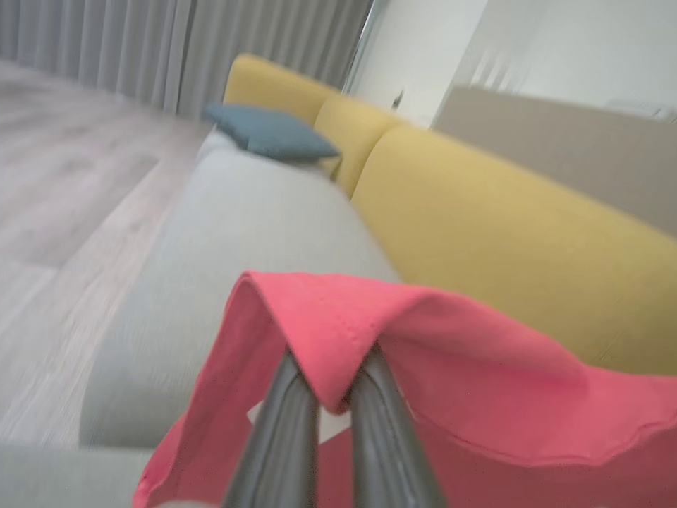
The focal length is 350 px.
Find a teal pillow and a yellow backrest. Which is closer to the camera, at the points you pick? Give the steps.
Teal pillow: at (269, 132), depth: about 141.6 cm
Yellow backrest: at (491, 235), depth: about 68.7 cm
Comparison: 68.7 < 141.6
Closer: yellow backrest
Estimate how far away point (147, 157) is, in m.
1.935
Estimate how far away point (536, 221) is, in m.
0.613
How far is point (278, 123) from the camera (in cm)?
151.9
